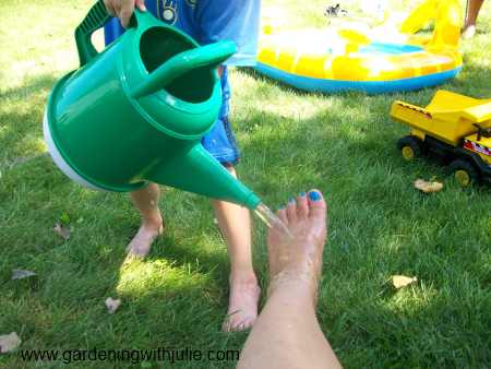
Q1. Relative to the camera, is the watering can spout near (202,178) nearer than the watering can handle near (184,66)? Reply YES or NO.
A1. NO

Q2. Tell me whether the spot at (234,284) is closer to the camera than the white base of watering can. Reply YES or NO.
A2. NO

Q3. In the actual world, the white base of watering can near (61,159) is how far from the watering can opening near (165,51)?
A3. 0.27 meters

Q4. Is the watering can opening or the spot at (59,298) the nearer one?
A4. the watering can opening

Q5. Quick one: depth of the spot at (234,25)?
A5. 1.66 meters

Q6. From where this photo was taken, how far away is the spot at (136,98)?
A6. 1.34 meters

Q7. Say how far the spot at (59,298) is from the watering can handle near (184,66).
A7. 0.82 meters

